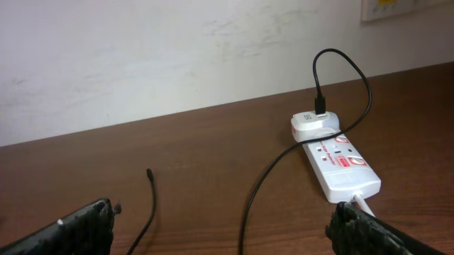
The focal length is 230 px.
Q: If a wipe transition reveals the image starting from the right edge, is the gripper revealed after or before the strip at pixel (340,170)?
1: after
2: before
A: 1
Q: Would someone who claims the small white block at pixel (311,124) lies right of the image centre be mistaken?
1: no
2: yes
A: 1
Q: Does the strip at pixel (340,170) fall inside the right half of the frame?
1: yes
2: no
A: 1
